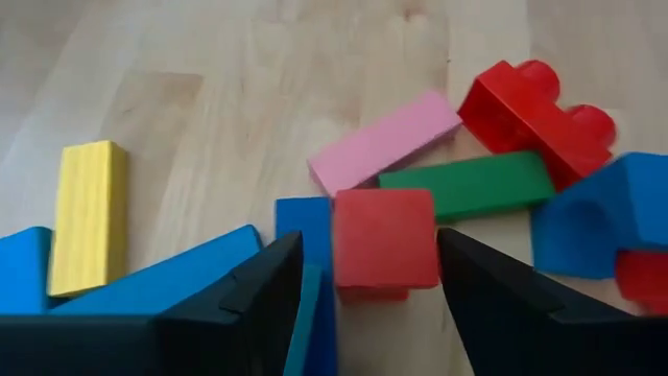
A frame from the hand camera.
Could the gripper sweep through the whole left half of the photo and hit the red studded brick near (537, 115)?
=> no
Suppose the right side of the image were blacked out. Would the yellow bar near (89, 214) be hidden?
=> no
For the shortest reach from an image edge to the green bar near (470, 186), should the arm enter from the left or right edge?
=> right
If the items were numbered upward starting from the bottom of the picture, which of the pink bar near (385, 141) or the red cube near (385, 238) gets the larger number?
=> the pink bar
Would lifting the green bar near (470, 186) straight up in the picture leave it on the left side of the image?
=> no
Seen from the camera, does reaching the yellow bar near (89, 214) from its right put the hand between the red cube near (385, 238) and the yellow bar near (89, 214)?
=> yes
